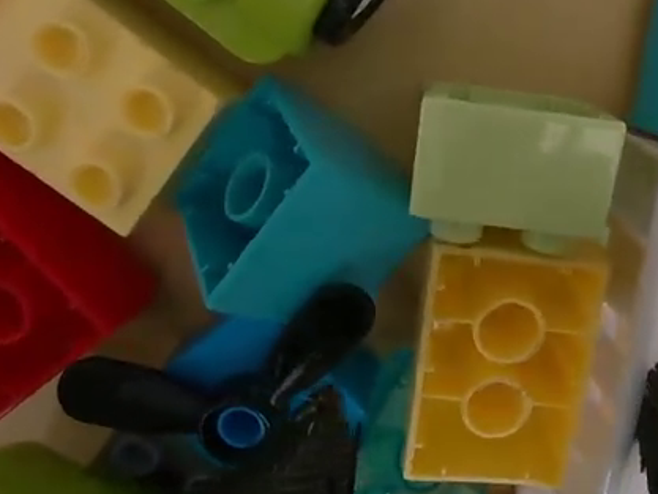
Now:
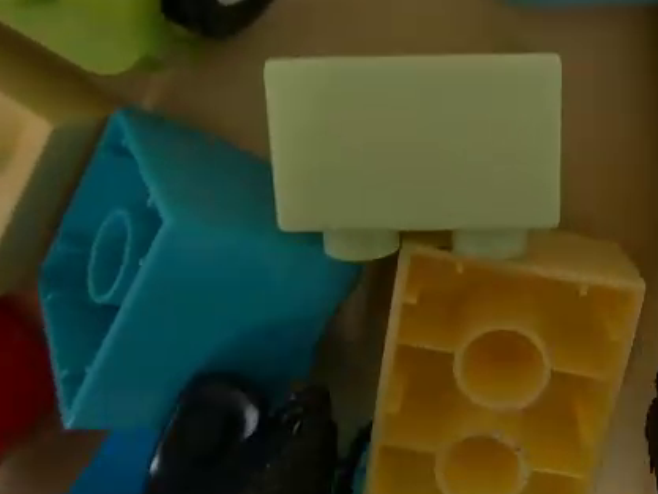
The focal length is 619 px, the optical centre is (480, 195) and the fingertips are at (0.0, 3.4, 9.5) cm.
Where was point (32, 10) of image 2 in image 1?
[207, 9]
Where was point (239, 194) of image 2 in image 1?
[350, 155]
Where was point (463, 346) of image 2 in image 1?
[479, 318]
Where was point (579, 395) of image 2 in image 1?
[561, 347]
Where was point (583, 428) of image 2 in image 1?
[565, 371]
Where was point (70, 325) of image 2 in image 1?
[207, 234]
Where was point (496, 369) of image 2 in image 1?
[502, 333]
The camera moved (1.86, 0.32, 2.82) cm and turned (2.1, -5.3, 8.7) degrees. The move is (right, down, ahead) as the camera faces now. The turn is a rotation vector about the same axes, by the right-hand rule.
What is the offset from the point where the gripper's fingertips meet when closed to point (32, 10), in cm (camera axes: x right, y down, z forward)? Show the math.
In image 1: (207, 9)
Lens distortion: small
Without the rotation = (207, 9) rotated by (-2.1, 5.3, -8.7) degrees = (253, 77)
Disparity in x = 253 - 32 = 221 px
Pixels from centre = 253 - 480 = -227 px
Depth = (focal length * move right - pixels from centre * move ahead) / disparity = (619 * 1.86 - (-227) * 2.82) / 221 = (1151.34 - (-640.14)) / 221 = 1791.48 / 221 = 8.1 cm
Right of the camera ~ -6.0 cm
Down from the camera ~ -2.5 cm
Offset = (right, down, depth) - fingertips = (-6.0, -2.5, 8.1) - (0.0, 3.4, 9.5) = (-6.0, -5.9, -1.4) cm
Is that point where the fingertips would close? no
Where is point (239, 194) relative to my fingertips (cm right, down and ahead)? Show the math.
In image 1: (350, 155)
Lens distortion: small
Without the rotation = (350, 155) rotated by (-2.1, 5.3, -8.7) degrees = (406, 194)
Disparity in x = 406 - 239 = 167 px
Pixels from centre = 406 - 480 = -74 px
Depth = (focal length * move right - pixels from centre * move ahead) / disparity = (619 * 1.86 - (-74) * 2.82) / 167 = (1151.34 - (-208.68)) / 167 = 1360.02 / 167 = 8.1 cm
Right of the camera = (x - centre x) * depth / focal length = (239 - 480) * 8.1 / 619 = -3.2 cm
Down from the camera = (y - centre y) * depth / focal length = (194 - 195) * 8.1 / 619 = 0.0 cm
Offset = (right, down, depth) - fingertips = (-3.2, 0.0, 8.1) - (0.0, 3.4, 9.5) = (-3.2, -3.4, -1.4) cm
Is that point where the fingertips would close? no
